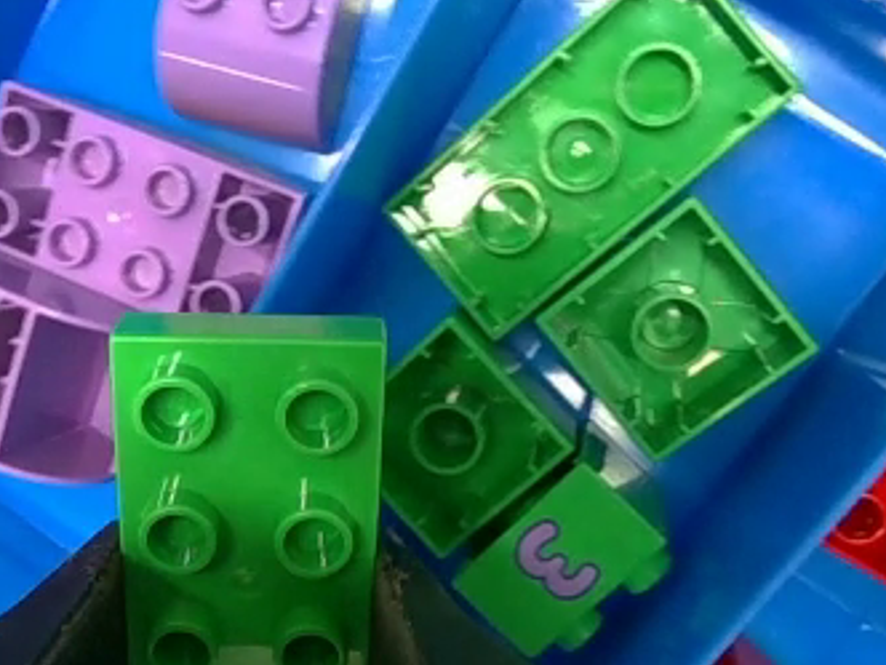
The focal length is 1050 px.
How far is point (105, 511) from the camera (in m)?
0.230
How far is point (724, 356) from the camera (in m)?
0.171
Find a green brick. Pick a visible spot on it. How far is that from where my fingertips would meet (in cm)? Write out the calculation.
Where the fingertips would meet: at (252, 552), depth ≈ 14.9 cm
Green brick: at (665, 78), depth ≈ 17.0 cm
Forward = object depth − fingertip depth = 17.0 − 14.9 = 2.1 cm
Right of the fingertips ≈ 6.7 cm
Down from the fingertips ≈ -7.5 cm
Total distance = √(forward² + right² + down²) = √(2.1² + 6.7² + (-7.5)²) = 10.3 cm
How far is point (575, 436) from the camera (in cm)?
18.5
